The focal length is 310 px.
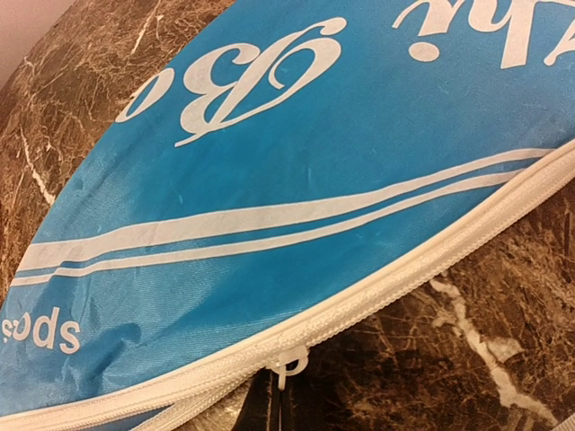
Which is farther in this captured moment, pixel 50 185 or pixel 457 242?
pixel 50 185

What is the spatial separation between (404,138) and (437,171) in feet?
0.05

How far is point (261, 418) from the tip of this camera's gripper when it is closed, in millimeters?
33

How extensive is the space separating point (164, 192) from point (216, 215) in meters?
0.03

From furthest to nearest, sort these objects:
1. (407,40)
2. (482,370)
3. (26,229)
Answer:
(26,229)
(407,40)
(482,370)

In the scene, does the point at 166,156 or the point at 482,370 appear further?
the point at 166,156

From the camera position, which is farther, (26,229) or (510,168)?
(26,229)

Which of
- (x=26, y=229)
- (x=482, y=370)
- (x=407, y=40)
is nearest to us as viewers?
(x=482, y=370)

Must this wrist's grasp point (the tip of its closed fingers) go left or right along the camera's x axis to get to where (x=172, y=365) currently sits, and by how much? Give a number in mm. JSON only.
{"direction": "left", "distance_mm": 40}

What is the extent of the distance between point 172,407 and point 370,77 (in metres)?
0.15

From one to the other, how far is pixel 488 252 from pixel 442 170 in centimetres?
3.3

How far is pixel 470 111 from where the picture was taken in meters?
0.09

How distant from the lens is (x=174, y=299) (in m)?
0.11

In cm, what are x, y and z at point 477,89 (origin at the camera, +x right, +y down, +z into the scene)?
(7.6, -4.9, 9.4)

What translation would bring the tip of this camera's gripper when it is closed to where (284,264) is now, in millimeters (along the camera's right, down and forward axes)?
(1, -36, 6)

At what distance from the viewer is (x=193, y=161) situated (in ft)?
0.40

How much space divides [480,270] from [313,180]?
0.218 ft

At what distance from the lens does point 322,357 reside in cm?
9.6

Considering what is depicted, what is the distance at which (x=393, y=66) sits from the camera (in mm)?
106

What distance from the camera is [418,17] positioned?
0.11 metres

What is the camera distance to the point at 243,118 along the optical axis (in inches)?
4.69

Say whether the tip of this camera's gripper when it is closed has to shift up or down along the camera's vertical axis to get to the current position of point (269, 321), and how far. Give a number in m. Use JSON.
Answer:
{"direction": "up", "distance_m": 0.019}

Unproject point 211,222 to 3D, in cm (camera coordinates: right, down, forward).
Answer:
(-2.5, 0.2, 11.2)

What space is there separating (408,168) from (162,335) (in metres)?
0.11

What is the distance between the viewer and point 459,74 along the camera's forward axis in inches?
3.84

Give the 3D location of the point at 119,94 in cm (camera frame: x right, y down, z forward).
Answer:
(-10.9, -8.3, 18.1)

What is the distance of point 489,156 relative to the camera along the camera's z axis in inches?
3.42
